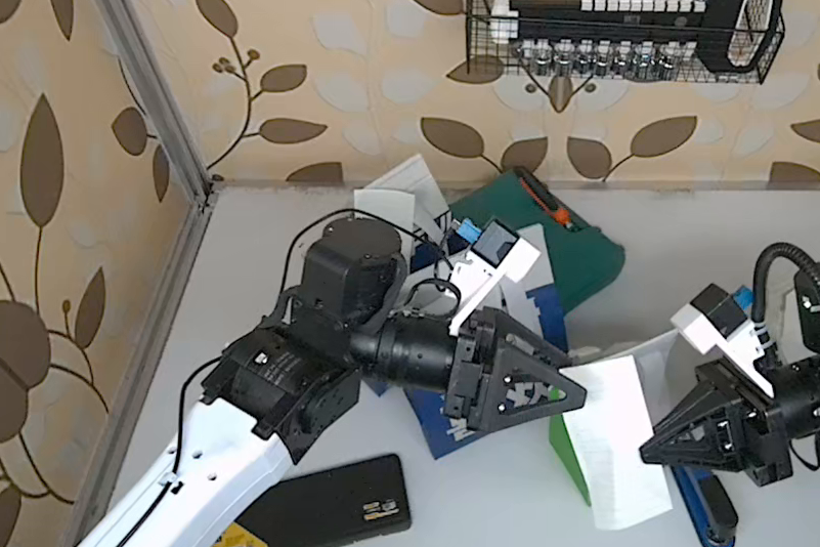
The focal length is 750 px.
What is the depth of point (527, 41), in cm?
87.2
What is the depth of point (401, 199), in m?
0.869
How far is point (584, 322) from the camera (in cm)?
108.1
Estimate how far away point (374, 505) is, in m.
0.871
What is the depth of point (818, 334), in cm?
58.6
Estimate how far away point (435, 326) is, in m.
0.572
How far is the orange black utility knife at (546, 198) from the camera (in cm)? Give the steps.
Edges: (515, 168), (577, 229)
Actual size ≈ 13.0 cm
Size in the image = √((577 − 515)² + (229 − 168)²) = 87 px
Depth = focal length × actual size / size in the image = 750 × 13.0 / 87 = 112.1 cm
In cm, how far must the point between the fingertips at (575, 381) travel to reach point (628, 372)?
4.2
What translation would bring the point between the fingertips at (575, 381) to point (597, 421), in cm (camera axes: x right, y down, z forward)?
1.9, 3.5, 1.6
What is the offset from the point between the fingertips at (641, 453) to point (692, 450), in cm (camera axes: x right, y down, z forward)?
4.3, 0.0, 0.9
